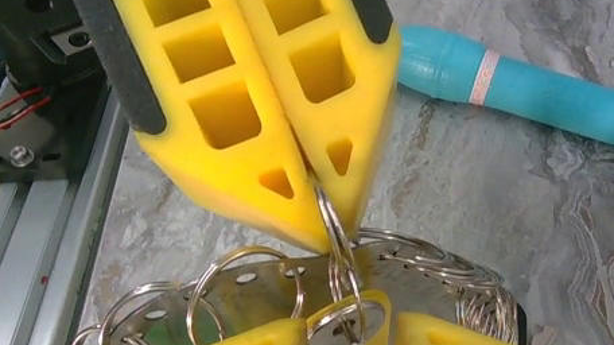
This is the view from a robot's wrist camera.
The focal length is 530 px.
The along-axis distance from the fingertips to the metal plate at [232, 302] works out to 2.8 centimeters.
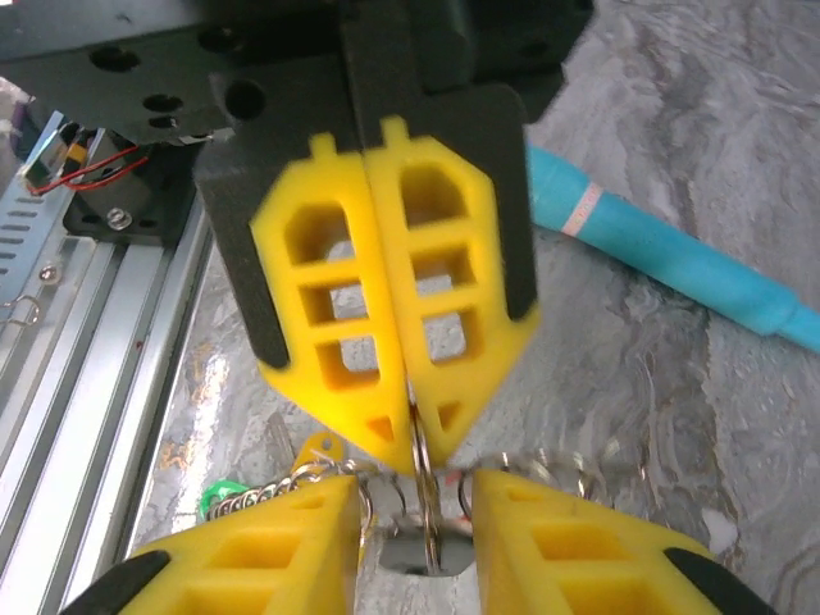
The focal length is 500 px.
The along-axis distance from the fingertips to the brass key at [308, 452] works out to 13.1 centimeters.
